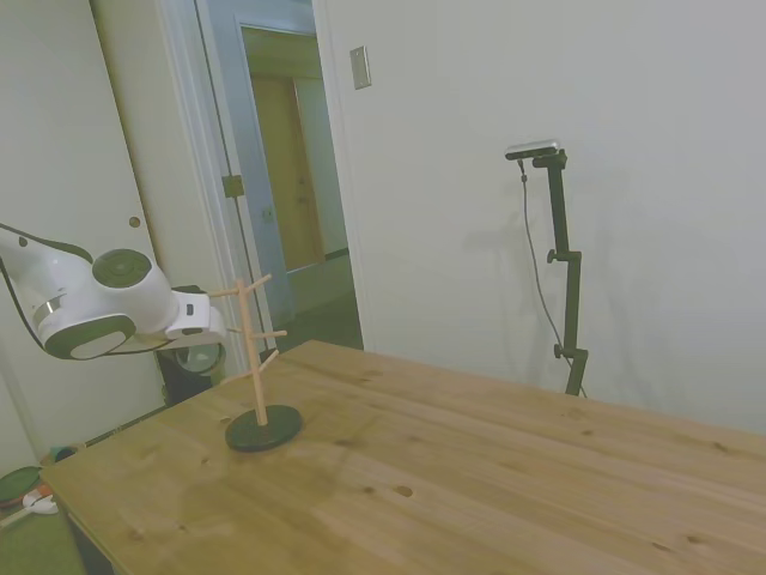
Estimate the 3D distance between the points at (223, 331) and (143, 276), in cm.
21.9
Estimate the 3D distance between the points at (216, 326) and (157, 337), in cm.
9.7
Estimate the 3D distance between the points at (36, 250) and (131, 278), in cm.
13.8
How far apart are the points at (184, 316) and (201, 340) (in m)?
0.086
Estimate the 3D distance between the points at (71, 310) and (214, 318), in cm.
22.7
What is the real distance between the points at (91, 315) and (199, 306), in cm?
17.6
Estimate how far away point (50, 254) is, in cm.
66.2
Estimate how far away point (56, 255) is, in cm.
66.8
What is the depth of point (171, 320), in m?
0.742
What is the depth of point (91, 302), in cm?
62.9
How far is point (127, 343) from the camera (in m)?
0.800
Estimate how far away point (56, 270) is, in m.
0.660
